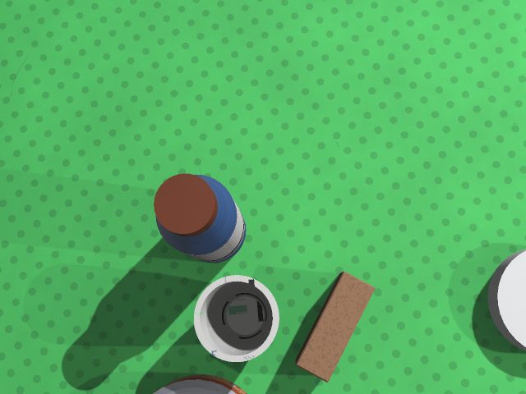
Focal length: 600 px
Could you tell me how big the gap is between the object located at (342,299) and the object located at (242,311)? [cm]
2.0 centimeters
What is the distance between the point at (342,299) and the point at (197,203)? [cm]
11.8 centimeters
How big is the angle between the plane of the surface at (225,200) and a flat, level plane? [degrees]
69 degrees
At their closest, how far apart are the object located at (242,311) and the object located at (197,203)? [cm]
1.5 centimeters
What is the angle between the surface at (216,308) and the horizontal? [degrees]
80 degrees
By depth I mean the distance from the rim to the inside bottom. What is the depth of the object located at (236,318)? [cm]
6.4 centimeters
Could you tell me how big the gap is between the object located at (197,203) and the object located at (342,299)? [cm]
6.5 centimeters
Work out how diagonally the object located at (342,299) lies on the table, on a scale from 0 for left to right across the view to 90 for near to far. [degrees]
62 degrees
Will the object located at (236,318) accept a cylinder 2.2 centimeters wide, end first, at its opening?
yes
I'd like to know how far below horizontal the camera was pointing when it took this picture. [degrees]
80 degrees
